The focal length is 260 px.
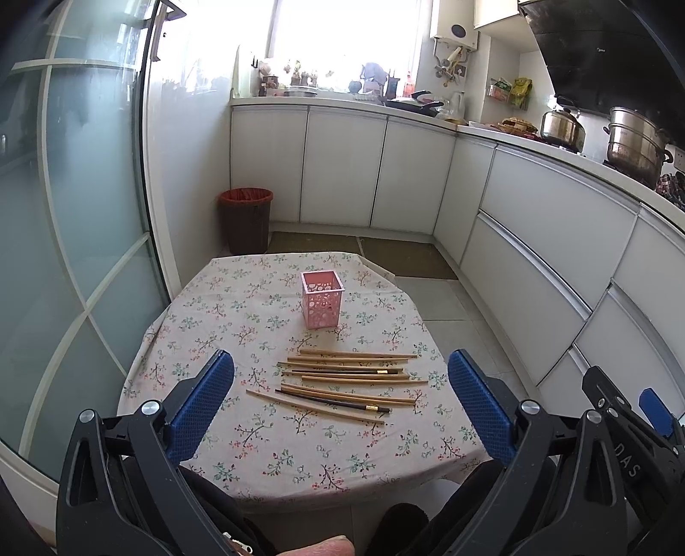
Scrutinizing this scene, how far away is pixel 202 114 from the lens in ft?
2.563

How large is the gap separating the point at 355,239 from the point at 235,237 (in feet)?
2.283

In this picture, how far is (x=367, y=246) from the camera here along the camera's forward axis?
149.3 cm

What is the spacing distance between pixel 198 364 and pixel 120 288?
0.714 ft

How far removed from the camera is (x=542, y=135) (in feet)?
2.626

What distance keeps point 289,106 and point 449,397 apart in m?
1.353

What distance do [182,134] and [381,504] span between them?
123.6 cm

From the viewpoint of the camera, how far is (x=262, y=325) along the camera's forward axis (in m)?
0.551

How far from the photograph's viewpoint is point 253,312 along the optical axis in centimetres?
58.1

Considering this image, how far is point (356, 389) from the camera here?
448mm

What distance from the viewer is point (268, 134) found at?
1.168 meters

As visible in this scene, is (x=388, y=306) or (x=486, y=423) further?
(x=388, y=306)

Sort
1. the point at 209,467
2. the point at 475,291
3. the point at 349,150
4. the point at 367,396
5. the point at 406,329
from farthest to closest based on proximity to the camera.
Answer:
the point at 349,150
the point at 475,291
the point at 406,329
the point at 367,396
the point at 209,467

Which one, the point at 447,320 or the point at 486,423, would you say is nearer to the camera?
the point at 486,423

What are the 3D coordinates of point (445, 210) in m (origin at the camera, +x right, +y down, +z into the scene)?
(0.589, -0.403, 1.409)

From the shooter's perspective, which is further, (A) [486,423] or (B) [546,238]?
(B) [546,238]

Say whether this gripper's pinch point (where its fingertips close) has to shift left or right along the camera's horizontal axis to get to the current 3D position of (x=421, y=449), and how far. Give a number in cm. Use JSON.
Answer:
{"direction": "right", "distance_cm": 12.9}

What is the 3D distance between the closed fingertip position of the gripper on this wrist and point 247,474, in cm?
32.4

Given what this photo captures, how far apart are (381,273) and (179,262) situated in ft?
2.374

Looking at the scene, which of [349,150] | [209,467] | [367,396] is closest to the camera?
[209,467]

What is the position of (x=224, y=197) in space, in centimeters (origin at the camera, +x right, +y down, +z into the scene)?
(-55.3, -38.5, 110.7)

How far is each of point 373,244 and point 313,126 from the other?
0.747 meters

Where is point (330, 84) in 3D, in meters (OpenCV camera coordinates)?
(-0.089, -1.394, 1.505)

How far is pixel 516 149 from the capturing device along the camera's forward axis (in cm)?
77.0

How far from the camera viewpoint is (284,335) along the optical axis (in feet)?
1.766

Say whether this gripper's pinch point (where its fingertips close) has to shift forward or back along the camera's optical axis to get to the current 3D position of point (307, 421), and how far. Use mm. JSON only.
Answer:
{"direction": "forward", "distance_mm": 253}

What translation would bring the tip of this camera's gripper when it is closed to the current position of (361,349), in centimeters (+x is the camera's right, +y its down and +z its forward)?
(3.9, 10.8, 40.2)
